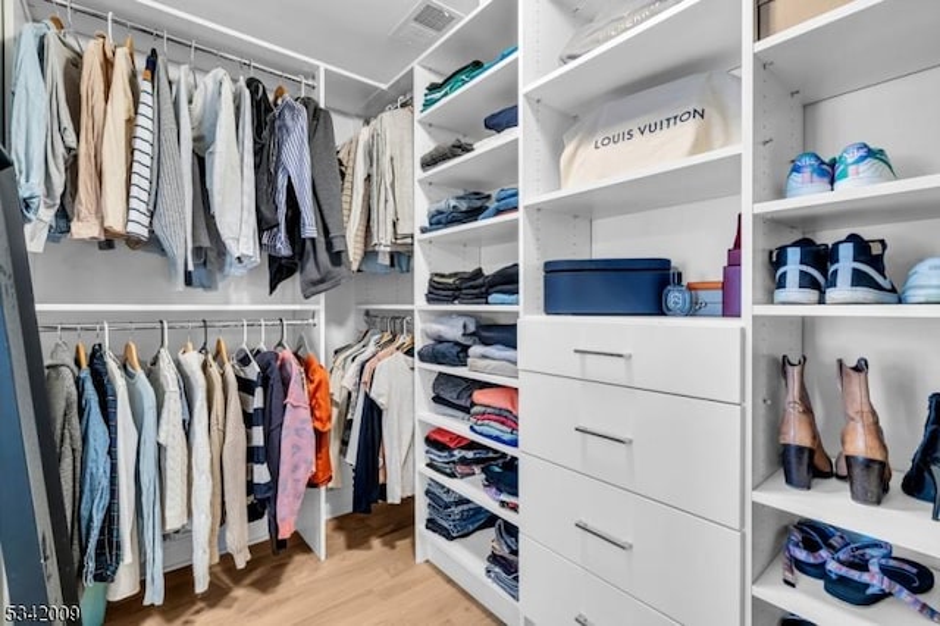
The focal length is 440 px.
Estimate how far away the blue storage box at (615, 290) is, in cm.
123.7
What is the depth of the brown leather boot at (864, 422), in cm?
85.2
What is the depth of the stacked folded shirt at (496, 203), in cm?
158.4
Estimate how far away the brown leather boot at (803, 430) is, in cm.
93.9
